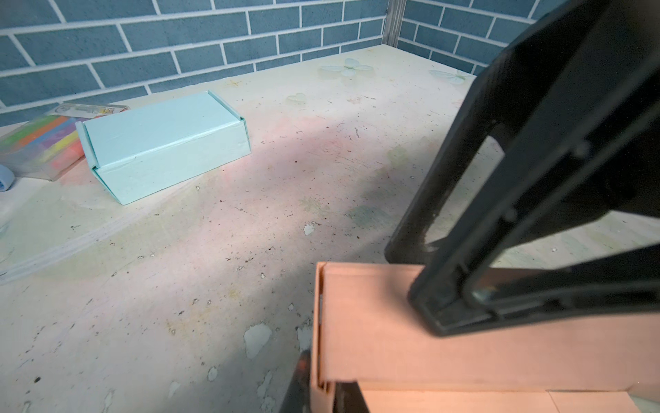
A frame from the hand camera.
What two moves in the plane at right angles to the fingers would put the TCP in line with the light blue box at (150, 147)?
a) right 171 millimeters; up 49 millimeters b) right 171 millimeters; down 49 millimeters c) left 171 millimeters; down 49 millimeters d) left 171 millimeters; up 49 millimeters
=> d)
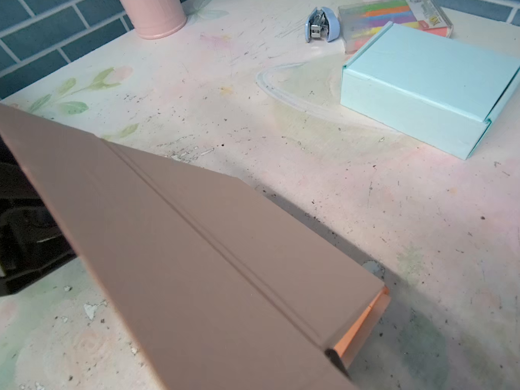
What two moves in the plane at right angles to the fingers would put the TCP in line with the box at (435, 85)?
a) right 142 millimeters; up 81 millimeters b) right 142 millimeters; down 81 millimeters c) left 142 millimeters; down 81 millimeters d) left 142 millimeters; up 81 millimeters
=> a)
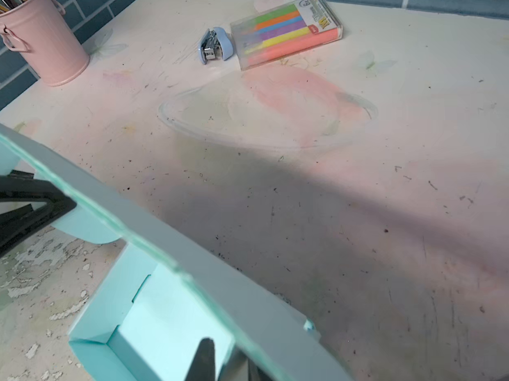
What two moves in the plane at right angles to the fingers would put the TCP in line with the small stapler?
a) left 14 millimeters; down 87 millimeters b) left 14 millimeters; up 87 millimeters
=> b)
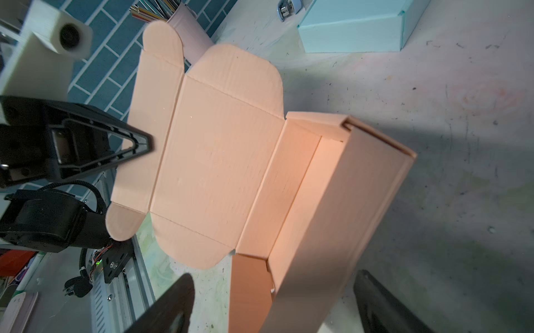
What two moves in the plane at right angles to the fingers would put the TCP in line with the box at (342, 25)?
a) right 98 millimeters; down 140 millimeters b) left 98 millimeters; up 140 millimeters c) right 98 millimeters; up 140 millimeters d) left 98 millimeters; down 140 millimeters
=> c)
